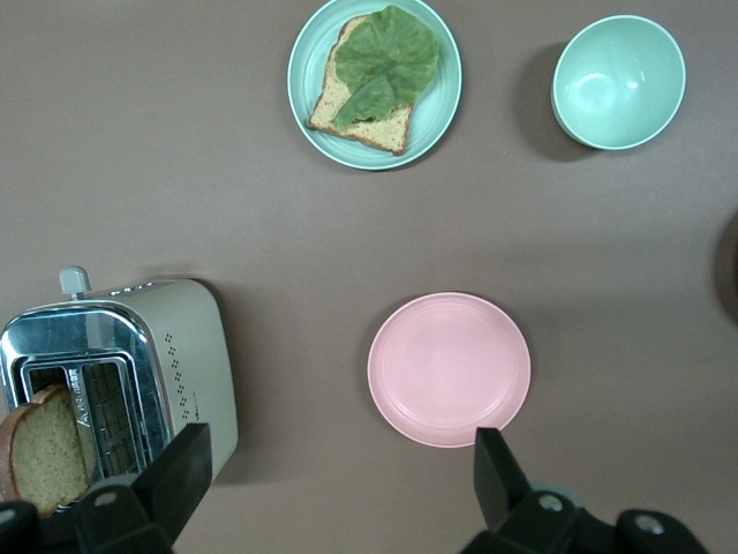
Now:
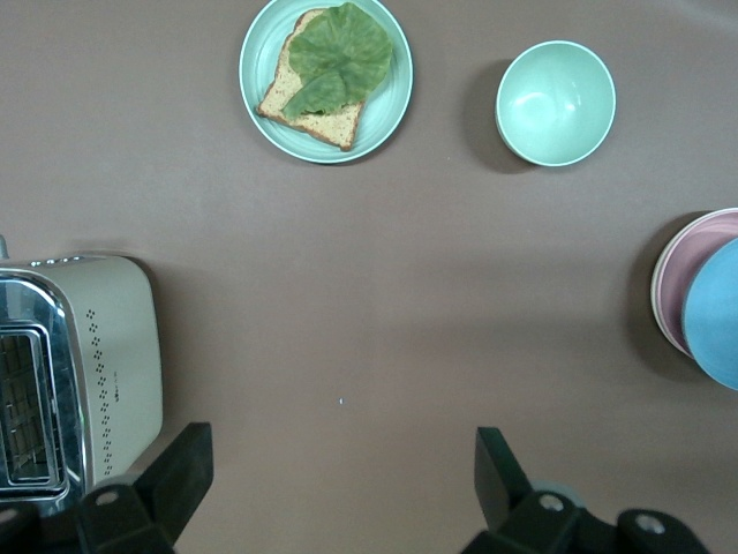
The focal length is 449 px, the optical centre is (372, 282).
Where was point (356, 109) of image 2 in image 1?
[406, 111]
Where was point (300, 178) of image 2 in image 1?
[354, 187]
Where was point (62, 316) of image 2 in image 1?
[145, 342]
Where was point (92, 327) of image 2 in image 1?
[171, 350]
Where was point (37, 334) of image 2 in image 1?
[123, 360]
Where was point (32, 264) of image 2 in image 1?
[112, 294]
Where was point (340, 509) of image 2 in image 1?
[418, 517]
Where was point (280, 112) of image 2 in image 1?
[331, 123]
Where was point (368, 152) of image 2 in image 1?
[421, 155]
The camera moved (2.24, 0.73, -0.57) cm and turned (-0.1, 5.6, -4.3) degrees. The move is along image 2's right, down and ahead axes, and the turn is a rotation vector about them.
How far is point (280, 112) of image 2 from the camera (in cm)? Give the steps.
In image 1: (331, 123)
Lens distortion: small
With the camera's turn undone = (331, 123) rotated by (0.1, -5.6, 4.3) degrees = (299, 116)
Parallax in x = 299 − 280 = 19 px
Pixels from centre = 299 − 372 = -73 px
Depth = (focal length × move right − pixels from centre × move ahead) ÷ parallax = (449 × 2.24 − (-73) × (-0.57)) ÷ 19 = (1005.76 − 41.61) ÷ 19 = 964.15 ÷ 19 = 50.7 cm
